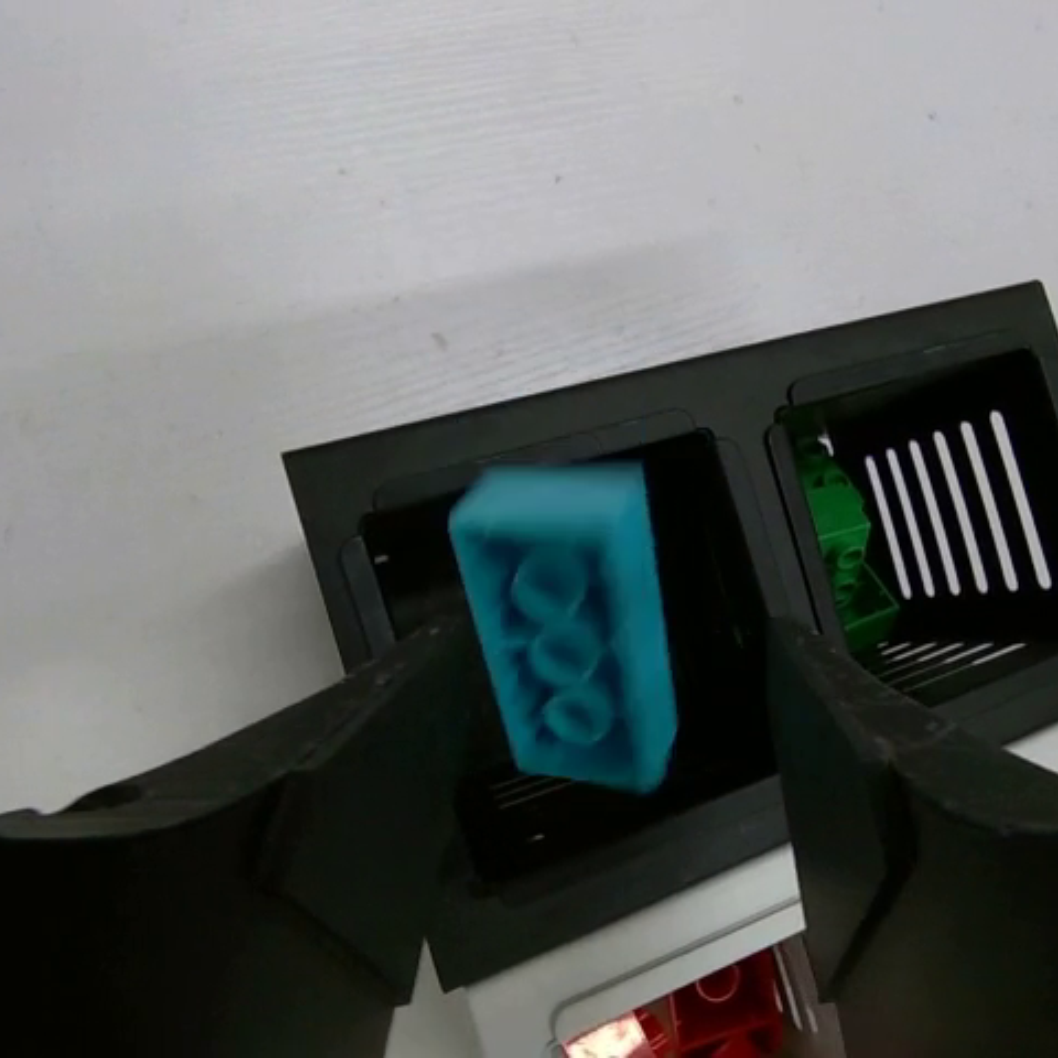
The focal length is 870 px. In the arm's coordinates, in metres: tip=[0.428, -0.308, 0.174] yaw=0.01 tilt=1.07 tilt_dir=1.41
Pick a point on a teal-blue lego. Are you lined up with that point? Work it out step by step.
Teal-blue lego: at (609, 726)
Spot straight below the gripper: (495, 655)
Gap right in the image ≈ -0.004 m
Gap up in the image ≈ -0.015 m
Image right, in the arm's axes = (cos(yaw), sin(yaw)) = (cos(0.01), sin(0.01)) = (1.000, 0.010)
Image up, in the arm's axes = (-sin(yaw), cos(yaw)) = (-0.010, 1.000)
Move = gap right × image right + gap up × image up = -0.004 × (1.000, 0.010) + (-0.015) × (-0.010, 1.000) = (-0.004, -0.015) m
Goal = tip + move = (0.428, -0.308) + (-0.004, -0.015) = (0.424, -0.323) m
Distance to move = √((-0.004)² + (-0.015)²) = 0.016 m
Lined up (within 0.02 m)? 0.016 < 0.02, so yes
